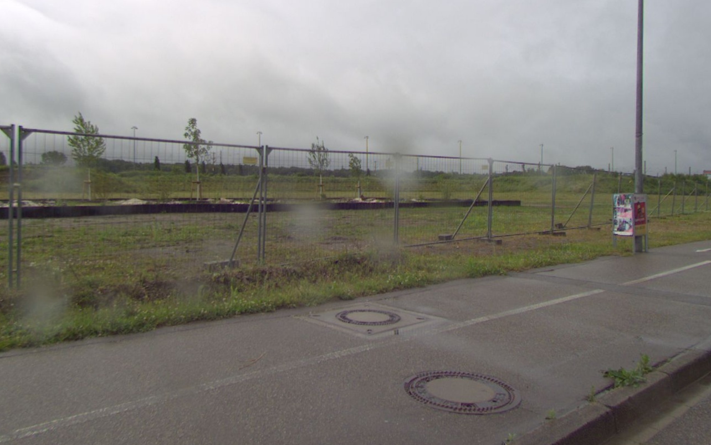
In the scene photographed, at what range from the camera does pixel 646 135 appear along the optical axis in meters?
12.4

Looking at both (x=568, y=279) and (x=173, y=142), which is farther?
(x=568, y=279)

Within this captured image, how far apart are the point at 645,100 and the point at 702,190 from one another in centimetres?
2764

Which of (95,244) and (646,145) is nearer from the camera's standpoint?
(646,145)

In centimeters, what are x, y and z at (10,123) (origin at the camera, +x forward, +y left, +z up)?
(567, 374, 102)

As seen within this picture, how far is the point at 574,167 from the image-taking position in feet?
54.7

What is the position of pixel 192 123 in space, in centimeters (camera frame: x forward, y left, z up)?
(3626, 1107, 643)

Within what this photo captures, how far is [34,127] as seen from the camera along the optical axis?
5882 millimetres

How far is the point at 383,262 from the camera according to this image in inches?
332

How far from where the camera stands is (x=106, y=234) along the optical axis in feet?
49.6

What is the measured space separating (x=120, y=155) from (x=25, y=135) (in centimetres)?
110

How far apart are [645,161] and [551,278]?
5.75 metres

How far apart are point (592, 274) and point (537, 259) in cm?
109

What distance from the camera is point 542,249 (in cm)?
1166

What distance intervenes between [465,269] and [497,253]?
9.10 feet

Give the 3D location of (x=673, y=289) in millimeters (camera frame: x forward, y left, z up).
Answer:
(7721, -4228, -856)

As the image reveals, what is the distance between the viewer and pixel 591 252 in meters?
11.3

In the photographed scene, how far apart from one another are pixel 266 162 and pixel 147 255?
12.5 feet

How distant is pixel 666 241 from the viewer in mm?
13831

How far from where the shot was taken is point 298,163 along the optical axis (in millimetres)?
8795

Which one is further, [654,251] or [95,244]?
[95,244]

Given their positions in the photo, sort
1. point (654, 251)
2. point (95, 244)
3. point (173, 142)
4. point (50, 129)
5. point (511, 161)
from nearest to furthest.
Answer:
point (50, 129)
point (173, 142)
point (654, 251)
point (95, 244)
point (511, 161)

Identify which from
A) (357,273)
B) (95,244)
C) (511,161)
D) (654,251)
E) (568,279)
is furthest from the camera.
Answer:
(511,161)
